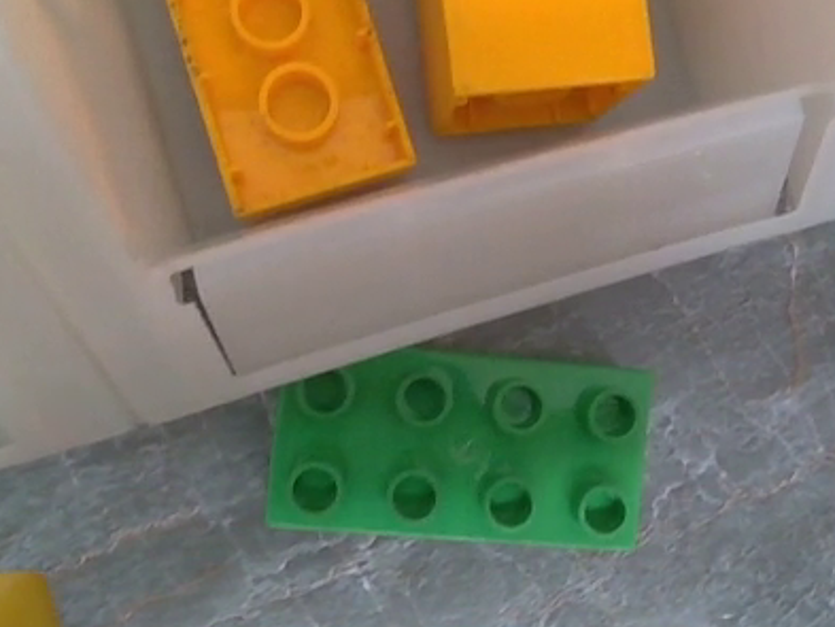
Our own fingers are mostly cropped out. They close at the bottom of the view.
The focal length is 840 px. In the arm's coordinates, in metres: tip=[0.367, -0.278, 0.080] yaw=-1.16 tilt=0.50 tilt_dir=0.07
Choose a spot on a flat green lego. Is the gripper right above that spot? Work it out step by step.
Flat green lego: pixel (455, 451)
Where the gripper would land: (408, 519)
Gap right in the image ~ 0.008 m
Gap up in the image ~ 0.011 m
Image right, in the arm's axes = (cos(yaw), sin(yaw)) = (cos(-1.16), sin(-1.16)) = (0.399, -0.917)
Image up, in the arm's axes = (-sin(yaw), cos(yaw)) = (0.917, 0.399)
Move = gap right * image right + gap up * image up = 0.008 * (0.399, -0.917) + 0.011 * (0.917, 0.399) = (0.013, -0.003) m
New position = tip + move = (0.367, -0.278) + (0.013, -0.003) = (0.380, -0.281) m
Length of the move = sqrt(0.013**2 + (-0.003)**2) = 0.013 m
Lined up (within 0.02 m)? 0.013 < 0.02, so yes
